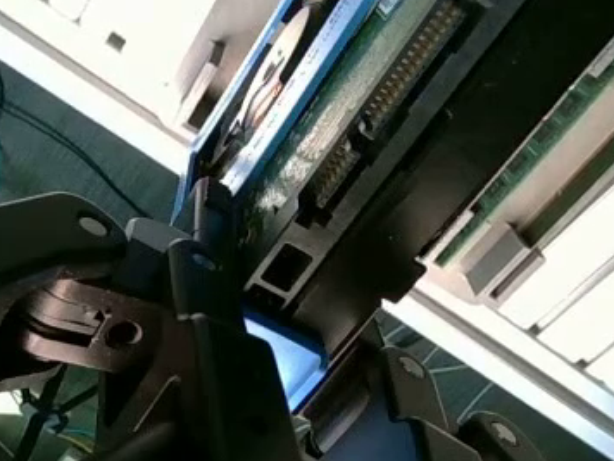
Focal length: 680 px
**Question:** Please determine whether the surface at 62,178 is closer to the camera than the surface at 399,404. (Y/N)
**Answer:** N

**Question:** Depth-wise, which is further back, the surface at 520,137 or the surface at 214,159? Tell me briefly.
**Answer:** My answer is the surface at 214,159.

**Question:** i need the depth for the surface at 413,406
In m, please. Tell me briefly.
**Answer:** Depth: 0.119 m.

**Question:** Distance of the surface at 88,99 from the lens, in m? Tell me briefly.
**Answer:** Roughly 0.336 m.

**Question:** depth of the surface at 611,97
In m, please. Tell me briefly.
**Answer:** 0.345 m from the camera.

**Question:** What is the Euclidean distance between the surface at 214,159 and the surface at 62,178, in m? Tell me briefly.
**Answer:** Somewhere around 1.126 m.

